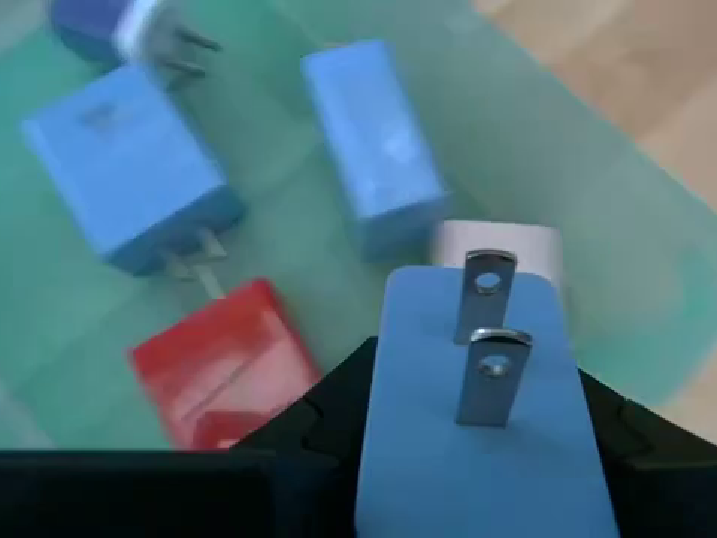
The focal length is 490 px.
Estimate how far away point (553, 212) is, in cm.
19.2
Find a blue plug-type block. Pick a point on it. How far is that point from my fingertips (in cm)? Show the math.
Where the fingertips would meet: at (445, 358), depth ≈ 11.0 cm
Blue plug-type block: at (135, 171), depth ≈ 15.3 cm
Ahead = object depth - fingertip depth = 15.3 - 11.0 = 4.3 cm
Right of the fingertips ≈ -9.4 cm
Down from the fingertips ≈ -5.2 cm
Total distance = √(ahead² + right² + down²) = √(4.3² + (-9.4)² + (-5.2)²) = 11.6 cm
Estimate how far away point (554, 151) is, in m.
0.199
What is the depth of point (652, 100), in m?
0.209
